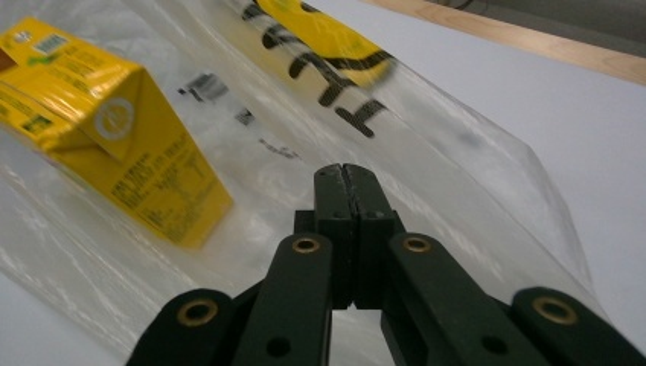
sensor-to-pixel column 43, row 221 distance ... 8.1 inches
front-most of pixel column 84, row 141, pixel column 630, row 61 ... Pixel column 84, row 141
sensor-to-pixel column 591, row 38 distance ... 48.9 inches
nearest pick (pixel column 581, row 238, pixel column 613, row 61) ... Pixel column 581, row 238
